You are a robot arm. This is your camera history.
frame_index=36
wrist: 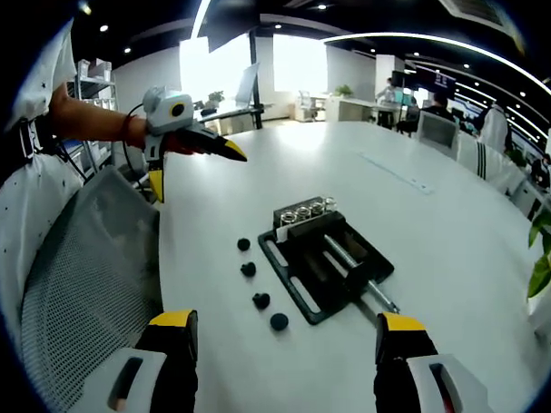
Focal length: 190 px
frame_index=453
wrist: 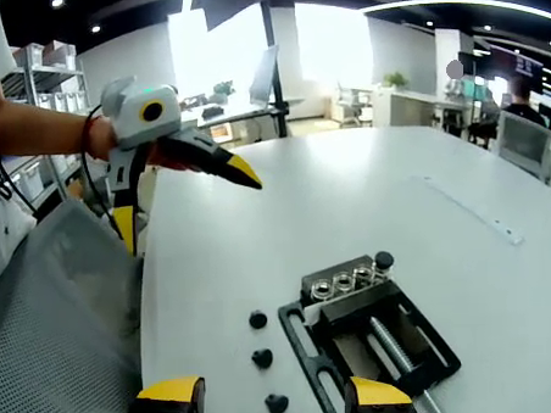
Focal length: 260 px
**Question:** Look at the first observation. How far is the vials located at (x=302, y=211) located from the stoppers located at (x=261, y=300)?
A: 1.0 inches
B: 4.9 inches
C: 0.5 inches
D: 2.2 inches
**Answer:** B: 4.9 inches

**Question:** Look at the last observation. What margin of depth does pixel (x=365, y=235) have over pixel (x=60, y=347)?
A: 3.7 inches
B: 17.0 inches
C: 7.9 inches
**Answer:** C: 7.9 inches

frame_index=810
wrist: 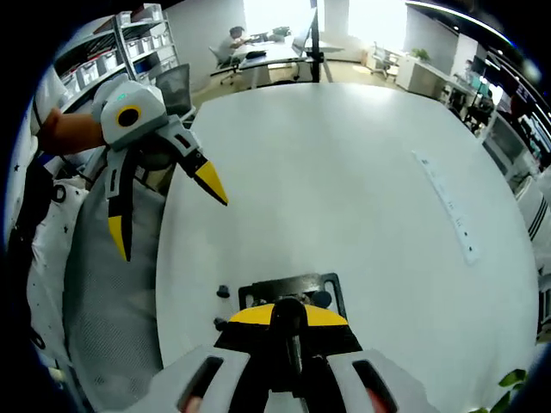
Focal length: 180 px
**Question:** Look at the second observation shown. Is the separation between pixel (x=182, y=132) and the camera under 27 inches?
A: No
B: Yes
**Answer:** B: Yes

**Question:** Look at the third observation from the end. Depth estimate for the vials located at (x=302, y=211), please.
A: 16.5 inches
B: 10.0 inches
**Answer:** B: 10.0 inches

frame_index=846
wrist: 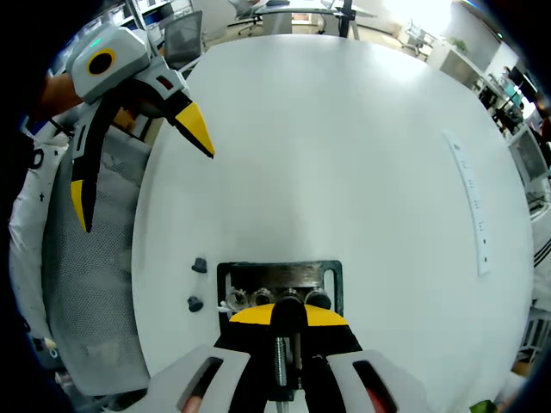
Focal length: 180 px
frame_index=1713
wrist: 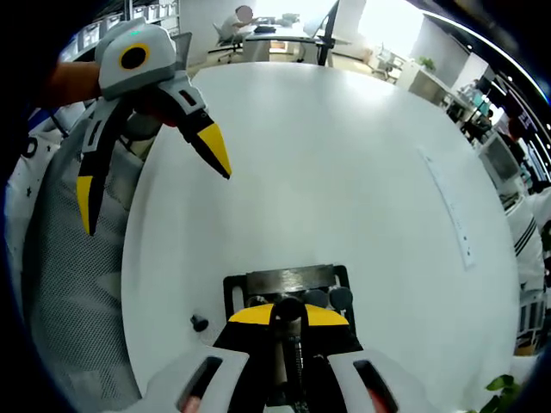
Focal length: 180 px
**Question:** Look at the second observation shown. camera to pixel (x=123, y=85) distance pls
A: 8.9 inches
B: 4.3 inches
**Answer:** A: 8.9 inches

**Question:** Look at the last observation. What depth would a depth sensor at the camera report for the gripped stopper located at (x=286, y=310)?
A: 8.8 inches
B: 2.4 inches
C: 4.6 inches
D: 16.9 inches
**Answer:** C: 4.6 inches

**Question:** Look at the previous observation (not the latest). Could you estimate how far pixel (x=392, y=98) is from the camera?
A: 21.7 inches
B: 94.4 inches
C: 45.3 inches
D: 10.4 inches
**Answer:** D: 10.4 inches

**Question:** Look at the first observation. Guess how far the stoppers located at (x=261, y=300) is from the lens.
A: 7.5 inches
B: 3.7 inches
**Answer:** A: 7.5 inches

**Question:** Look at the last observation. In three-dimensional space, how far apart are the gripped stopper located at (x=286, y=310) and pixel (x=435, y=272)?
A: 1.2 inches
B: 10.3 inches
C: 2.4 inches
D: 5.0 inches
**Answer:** B: 10.3 inches

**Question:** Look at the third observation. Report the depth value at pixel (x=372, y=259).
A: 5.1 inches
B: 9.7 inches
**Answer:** B: 9.7 inches

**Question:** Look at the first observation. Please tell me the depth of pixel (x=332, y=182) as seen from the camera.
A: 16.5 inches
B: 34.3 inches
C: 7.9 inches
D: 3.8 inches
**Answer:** A: 16.5 inches

